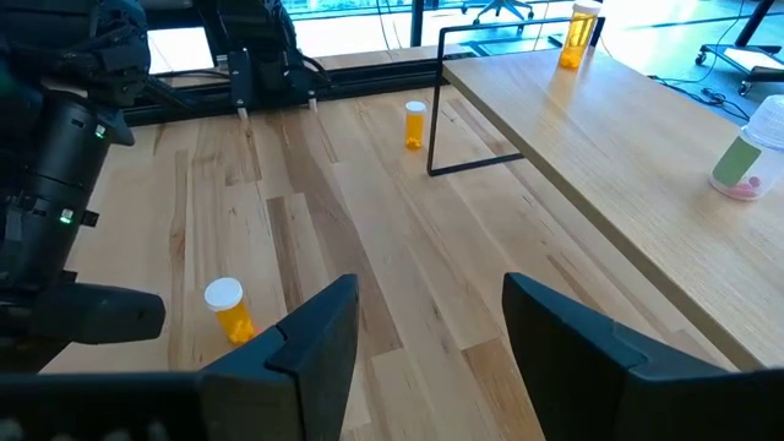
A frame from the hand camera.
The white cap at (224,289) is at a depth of 29.7cm.
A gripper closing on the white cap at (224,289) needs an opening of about 2.7cm.
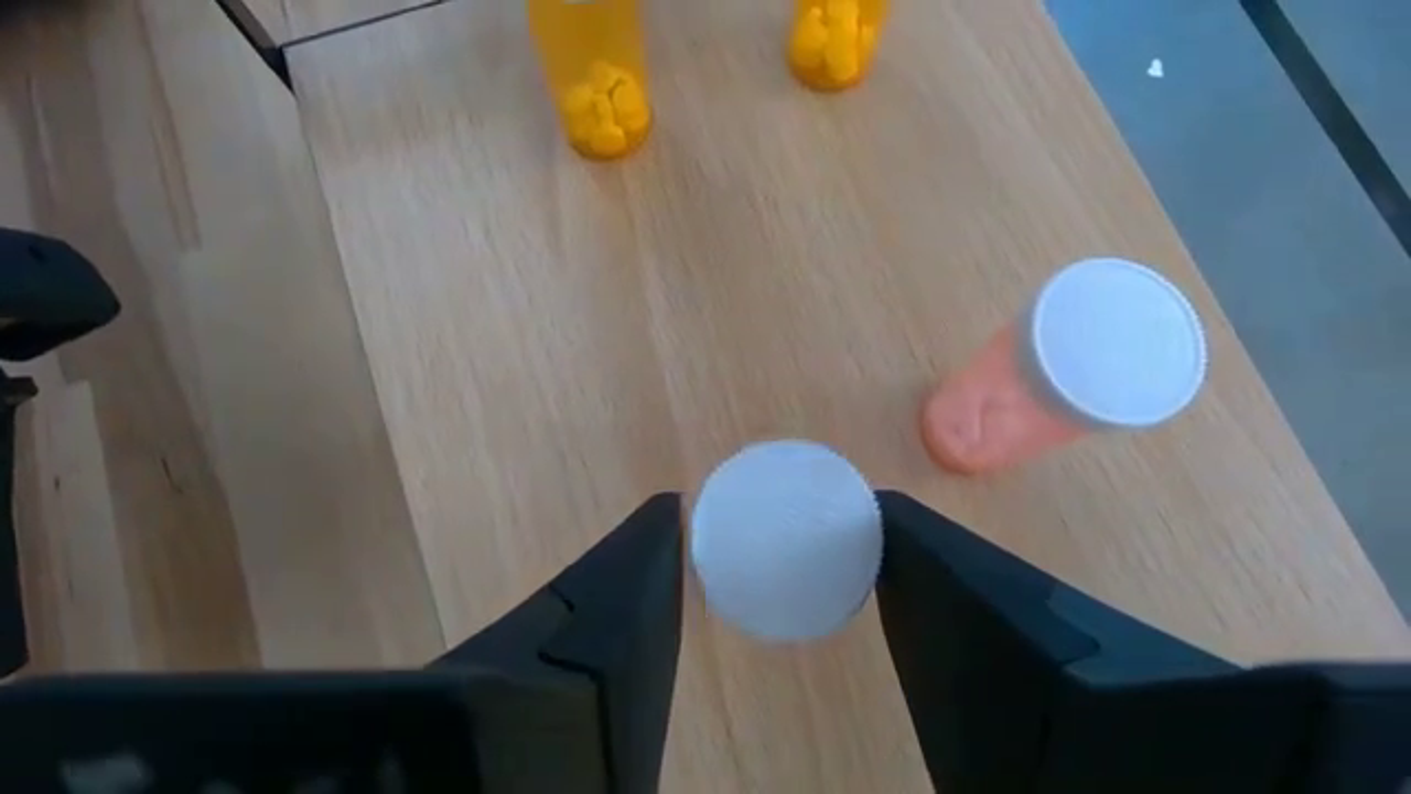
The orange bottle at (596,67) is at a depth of 15.9cm.
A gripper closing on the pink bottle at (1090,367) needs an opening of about 2.2cm.
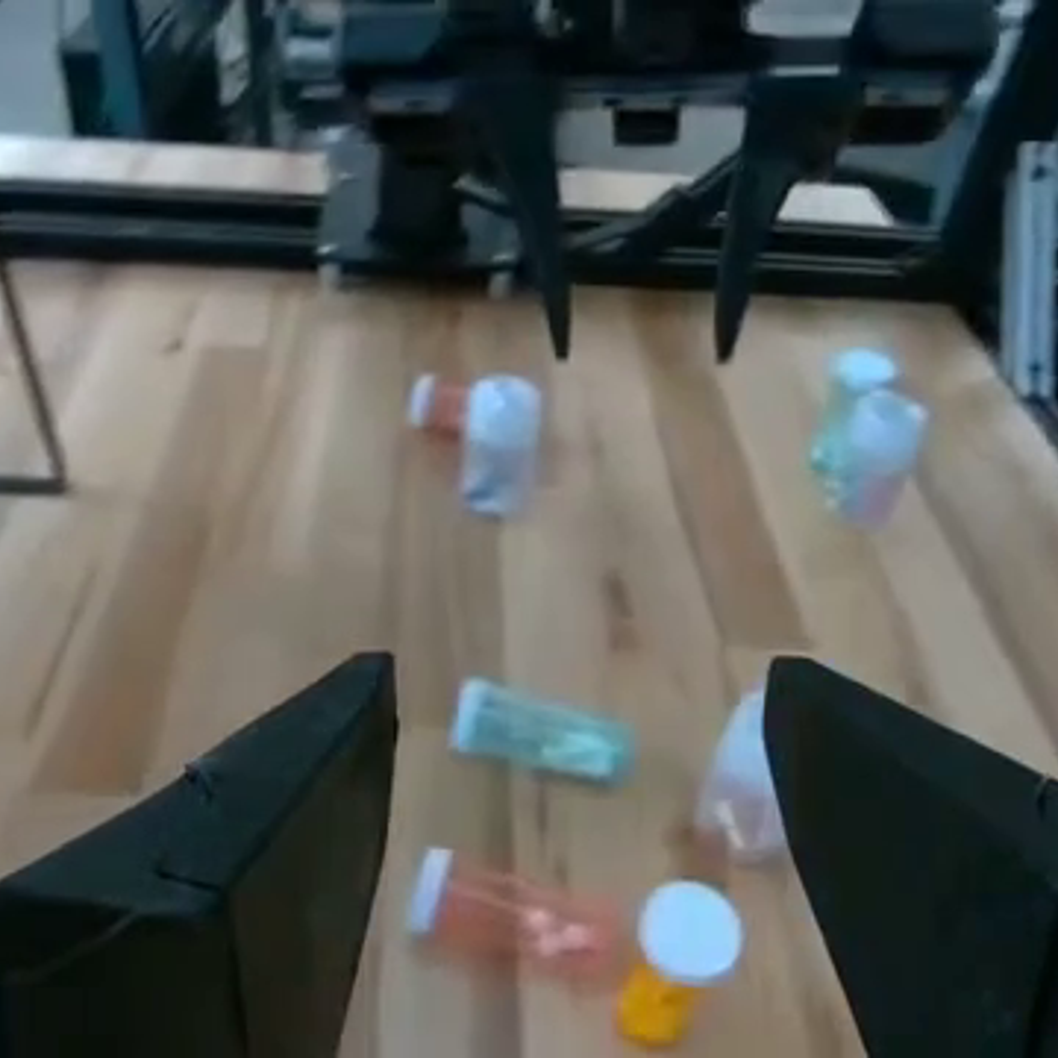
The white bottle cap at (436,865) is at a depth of 31.1cm.
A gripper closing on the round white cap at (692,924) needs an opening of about 2.7cm.
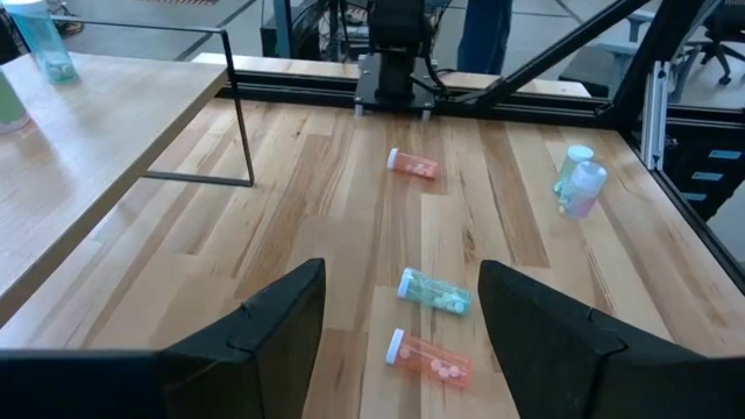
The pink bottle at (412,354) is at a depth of 30.2cm.
